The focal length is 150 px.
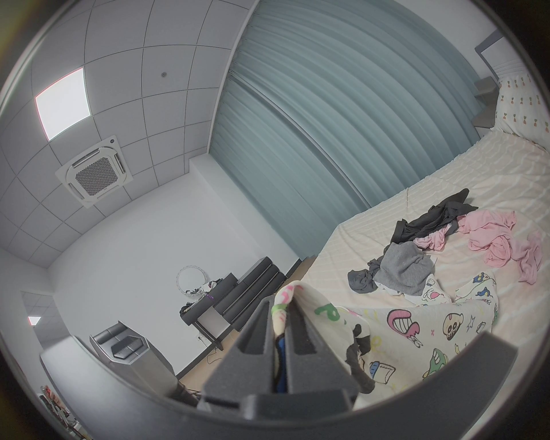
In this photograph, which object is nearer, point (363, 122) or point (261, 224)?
point (363, 122)

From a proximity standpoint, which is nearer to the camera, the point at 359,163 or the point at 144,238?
the point at 359,163

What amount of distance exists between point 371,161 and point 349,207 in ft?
1.909

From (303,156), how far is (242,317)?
231.2 centimetres

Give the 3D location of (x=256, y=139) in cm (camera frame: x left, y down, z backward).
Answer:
(25.1, -112.3, -191.1)

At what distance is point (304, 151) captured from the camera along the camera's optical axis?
62.67 inches

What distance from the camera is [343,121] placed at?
3.801 feet

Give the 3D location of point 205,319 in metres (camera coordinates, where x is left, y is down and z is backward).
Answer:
(1.089, 1.561, -1.935)

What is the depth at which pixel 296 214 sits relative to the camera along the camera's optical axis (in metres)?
2.228

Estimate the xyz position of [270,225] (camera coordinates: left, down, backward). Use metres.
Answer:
(0.068, 0.091, -2.765)

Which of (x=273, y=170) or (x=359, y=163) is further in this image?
(x=273, y=170)

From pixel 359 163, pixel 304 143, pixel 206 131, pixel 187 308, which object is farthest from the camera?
pixel 206 131

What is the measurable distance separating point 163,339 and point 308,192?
3100mm

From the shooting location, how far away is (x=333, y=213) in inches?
70.52

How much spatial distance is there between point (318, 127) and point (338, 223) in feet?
3.794

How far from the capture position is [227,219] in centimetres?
277.4

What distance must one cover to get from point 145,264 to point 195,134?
2.358 m

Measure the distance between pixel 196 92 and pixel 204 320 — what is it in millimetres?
3361

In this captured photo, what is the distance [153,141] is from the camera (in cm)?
164.2

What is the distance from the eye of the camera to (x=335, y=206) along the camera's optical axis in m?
1.728

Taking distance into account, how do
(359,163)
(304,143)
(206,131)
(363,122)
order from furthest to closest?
(206,131)
(304,143)
(359,163)
(363,122)

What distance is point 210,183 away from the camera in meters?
2.580

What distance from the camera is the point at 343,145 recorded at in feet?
4.232
